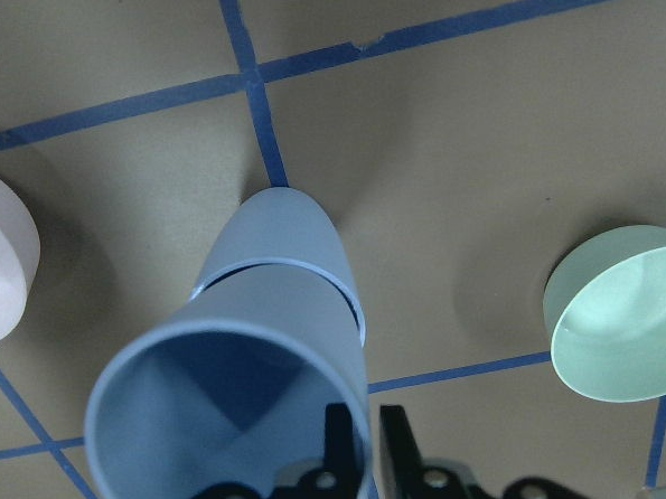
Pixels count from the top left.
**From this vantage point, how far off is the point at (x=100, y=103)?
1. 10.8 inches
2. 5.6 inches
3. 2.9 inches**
1

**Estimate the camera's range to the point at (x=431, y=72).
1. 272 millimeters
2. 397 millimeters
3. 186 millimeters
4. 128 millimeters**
1

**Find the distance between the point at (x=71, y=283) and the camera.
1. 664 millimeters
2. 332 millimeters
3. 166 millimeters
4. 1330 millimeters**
2

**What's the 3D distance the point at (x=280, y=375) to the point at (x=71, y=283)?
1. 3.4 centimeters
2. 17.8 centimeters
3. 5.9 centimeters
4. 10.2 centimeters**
2

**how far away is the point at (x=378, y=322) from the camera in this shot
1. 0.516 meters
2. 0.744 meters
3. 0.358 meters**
3

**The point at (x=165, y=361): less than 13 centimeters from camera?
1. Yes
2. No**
2

